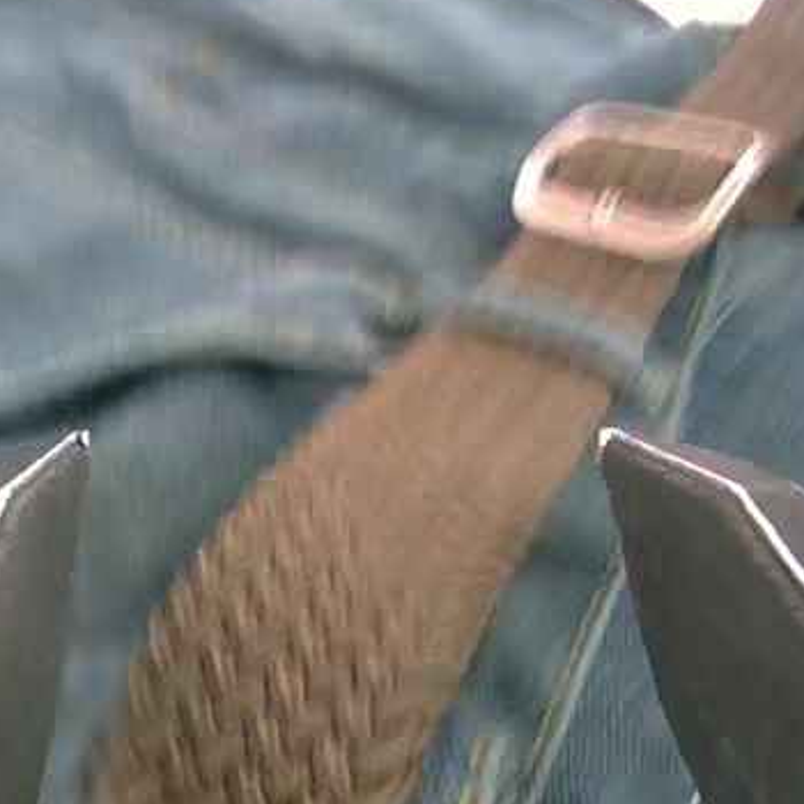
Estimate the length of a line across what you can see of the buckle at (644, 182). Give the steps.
True size ≈ 4.2 cm
Edge pixels: (525, 163), (741, 199)
Apparent size = √((741 - 525)² + (199 - 163)²) = 219 px
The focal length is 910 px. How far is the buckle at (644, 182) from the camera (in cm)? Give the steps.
Depth = focal length · true size / apparent size = 910 · 4.2 / 219 = 17.5 cm
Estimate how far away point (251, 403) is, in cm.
14.9
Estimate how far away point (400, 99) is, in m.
0.254
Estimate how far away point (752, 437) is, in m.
0.162
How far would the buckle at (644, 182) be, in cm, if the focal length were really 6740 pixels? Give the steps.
Depth = focal length · true size / apparent size = 6740 · 4.2 / 219 = 129.3 cm
